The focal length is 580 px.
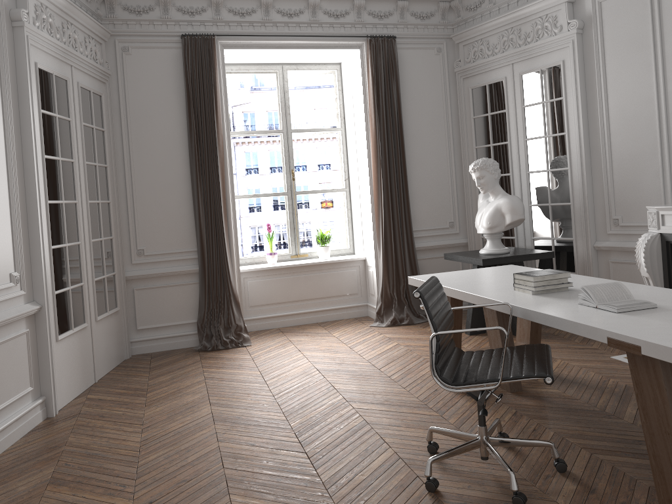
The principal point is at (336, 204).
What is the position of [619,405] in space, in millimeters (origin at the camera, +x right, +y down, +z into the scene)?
(1717, 1215, 3517)

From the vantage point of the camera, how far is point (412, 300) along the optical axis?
6329 mm

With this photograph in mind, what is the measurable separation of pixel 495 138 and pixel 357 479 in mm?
4264

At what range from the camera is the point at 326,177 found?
32.3 ft

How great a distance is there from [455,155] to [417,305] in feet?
5.81

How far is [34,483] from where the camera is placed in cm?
304

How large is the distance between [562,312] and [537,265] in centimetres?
320

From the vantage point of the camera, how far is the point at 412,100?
6.55 m

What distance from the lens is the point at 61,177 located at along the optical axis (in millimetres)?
4455

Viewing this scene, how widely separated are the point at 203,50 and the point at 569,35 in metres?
3.51

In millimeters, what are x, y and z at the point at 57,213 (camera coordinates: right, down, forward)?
(-2099, 66, 4370)

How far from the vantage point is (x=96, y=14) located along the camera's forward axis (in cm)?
547

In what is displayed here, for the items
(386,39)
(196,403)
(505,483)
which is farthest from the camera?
(386,39)

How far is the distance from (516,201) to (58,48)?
4071 millimetres

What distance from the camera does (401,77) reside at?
652 centimetres

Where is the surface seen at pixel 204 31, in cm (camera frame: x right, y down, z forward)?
(-134, -176, 590)

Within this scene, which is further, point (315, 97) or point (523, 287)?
point (315, 97)

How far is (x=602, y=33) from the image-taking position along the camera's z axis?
514cm

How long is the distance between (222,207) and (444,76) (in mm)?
2941

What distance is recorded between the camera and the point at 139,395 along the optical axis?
439cm

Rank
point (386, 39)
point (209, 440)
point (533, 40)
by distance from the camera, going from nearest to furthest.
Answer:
1. point (209, 440)
2. point (533, 40)
3. point (386, 39)

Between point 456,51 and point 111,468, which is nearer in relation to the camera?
point 111,468

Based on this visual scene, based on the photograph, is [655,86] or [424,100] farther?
[424,100]
